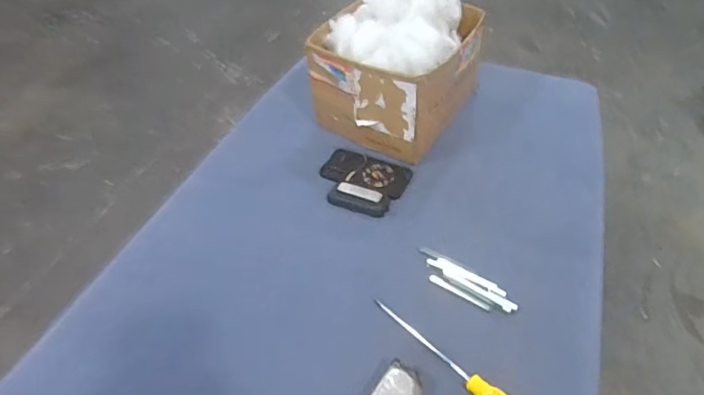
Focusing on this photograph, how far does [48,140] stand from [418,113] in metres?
1.932

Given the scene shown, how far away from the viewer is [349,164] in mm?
956

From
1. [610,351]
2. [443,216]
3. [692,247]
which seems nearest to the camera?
[443,216]

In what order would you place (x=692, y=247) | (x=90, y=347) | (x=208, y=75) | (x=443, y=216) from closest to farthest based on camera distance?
(x=90, y=347) < (x=443, y=216) < (x=692, y=247) < (x=208, y=75)

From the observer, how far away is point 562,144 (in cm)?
89.7

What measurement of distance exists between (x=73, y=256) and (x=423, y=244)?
143.2cm

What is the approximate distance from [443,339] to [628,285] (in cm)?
113.1

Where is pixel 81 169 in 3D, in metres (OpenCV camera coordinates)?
(-1.031, -0.110, 2.101)

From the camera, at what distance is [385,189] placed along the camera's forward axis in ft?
2.992

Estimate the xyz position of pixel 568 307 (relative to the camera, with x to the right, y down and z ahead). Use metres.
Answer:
(0.334, 0.169, 0.728)

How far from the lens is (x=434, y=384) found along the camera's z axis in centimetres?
66.7

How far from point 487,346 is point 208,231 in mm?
489

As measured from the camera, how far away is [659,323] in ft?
4.712

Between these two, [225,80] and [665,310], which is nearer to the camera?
[665,310]

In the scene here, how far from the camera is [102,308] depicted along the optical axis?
0.793 meters

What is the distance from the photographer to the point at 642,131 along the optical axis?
6.800 ft

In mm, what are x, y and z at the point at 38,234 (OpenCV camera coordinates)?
(-1056, 126, 1871)

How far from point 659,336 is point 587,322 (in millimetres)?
933

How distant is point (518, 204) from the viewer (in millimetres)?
836

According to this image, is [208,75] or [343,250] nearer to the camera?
[343,250]

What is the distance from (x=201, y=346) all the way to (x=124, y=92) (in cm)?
202.0

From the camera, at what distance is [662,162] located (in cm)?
196.7
